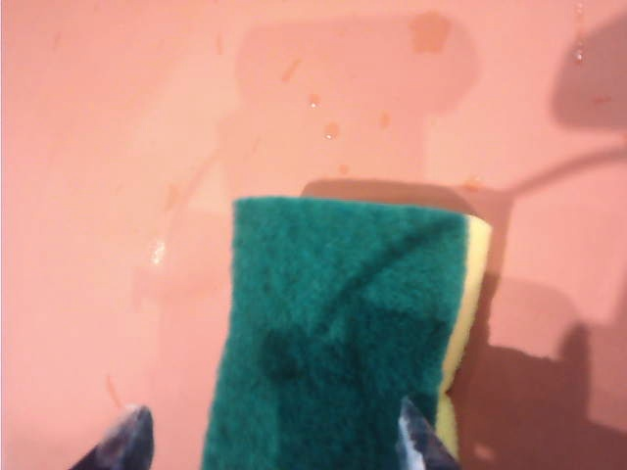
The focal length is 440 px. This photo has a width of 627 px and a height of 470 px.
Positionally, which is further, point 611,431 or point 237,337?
point 237,337

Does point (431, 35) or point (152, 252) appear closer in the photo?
point (431, 35)

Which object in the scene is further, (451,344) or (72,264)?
(72,264)

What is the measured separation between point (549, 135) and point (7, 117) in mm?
321

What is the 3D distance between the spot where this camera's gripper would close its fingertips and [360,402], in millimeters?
34

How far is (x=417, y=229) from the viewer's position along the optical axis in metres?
0.121

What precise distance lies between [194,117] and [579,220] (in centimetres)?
15.3

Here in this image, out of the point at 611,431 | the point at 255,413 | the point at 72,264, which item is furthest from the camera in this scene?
the point at 72,264

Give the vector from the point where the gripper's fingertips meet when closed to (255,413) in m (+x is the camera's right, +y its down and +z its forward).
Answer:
(-0.010, 0.017, 0.040)

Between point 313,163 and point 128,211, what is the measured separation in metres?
0.105

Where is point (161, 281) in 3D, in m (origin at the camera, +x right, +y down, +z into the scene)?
(-0.069, 0.021, 0.196)

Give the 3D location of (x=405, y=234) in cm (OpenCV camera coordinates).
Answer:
(2.4, 0.0, 12.2)

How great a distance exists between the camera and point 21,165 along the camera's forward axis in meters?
0.275

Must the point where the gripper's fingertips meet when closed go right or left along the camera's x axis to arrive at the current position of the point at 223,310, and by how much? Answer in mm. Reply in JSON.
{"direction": "left", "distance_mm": 28}

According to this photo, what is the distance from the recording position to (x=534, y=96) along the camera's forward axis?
0.123m

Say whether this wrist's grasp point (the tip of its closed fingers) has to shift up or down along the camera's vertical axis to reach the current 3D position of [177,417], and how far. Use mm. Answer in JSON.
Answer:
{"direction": "down", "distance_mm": 38}

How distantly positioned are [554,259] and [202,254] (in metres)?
0.129

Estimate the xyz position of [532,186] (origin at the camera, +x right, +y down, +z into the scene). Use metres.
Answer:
(0.057, -0.013, 0.121)

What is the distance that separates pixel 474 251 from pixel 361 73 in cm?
7.3

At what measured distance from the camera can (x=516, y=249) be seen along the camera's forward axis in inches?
4.77

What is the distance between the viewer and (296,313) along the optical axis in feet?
0.436

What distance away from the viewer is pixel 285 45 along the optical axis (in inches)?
6.76

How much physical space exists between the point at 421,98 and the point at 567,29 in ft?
0.137

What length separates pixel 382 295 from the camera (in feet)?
0.403

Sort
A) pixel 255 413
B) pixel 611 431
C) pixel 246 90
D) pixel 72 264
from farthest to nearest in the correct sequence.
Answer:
pixel 72 264 > pixel 246 90 > pixel 255 413 > pixel 611 431

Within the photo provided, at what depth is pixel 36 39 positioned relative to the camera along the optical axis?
280 millimetres

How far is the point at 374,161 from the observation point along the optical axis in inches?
5.77
